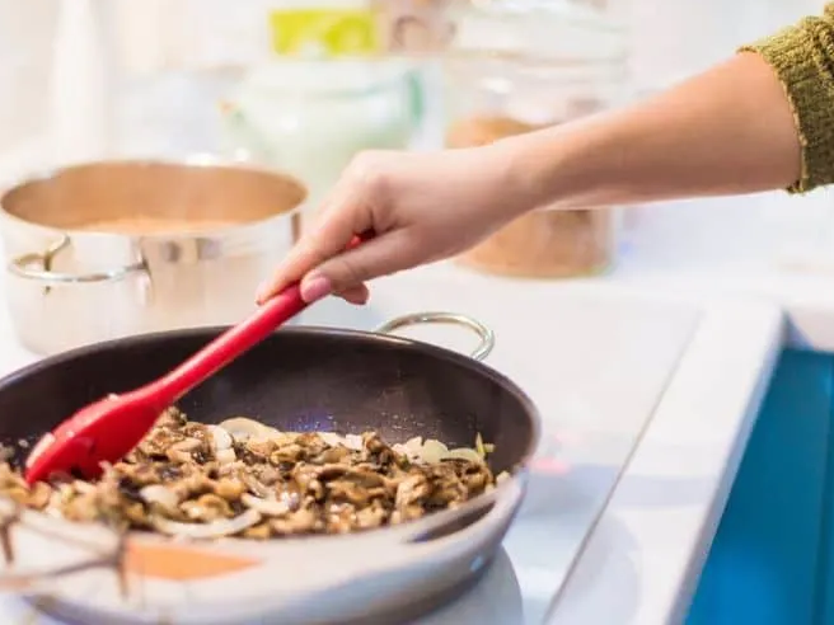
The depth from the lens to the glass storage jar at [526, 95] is 1465 millimeters.
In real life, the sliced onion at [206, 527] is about 48 millimeters long.
